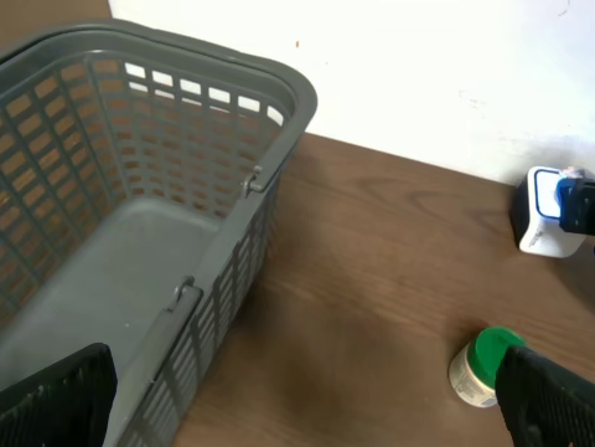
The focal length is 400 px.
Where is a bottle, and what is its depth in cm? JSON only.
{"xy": [475, 365], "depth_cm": 44.2}
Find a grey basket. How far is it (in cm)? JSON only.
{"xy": [99, 147], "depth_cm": 51.9}
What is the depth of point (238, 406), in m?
0.461
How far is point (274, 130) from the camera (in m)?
0.432
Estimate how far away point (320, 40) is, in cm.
65.2
